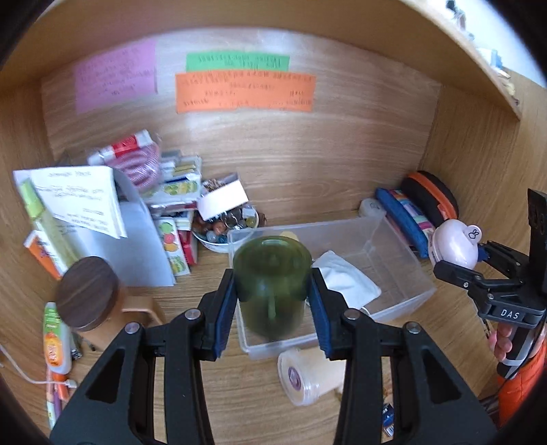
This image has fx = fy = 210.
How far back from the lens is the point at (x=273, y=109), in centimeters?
It's 28.5 centimeters away.
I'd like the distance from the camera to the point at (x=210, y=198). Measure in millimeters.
Around 278 millimeters.
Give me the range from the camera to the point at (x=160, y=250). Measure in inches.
I'd say 9.6 inches.
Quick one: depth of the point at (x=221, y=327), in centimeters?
It's about 7.3 centimeters away.
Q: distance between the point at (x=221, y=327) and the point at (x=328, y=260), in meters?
The distance is about 0.245 meters.
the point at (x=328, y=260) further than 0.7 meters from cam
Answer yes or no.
no
